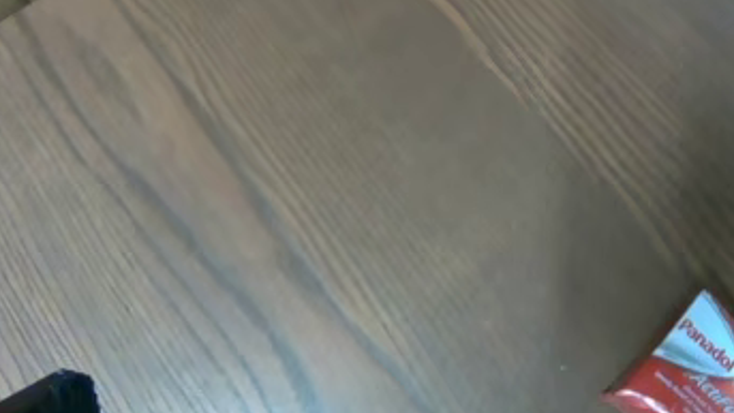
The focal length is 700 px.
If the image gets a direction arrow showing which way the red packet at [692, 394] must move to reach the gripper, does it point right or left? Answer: left
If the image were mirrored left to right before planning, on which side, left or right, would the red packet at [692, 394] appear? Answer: left
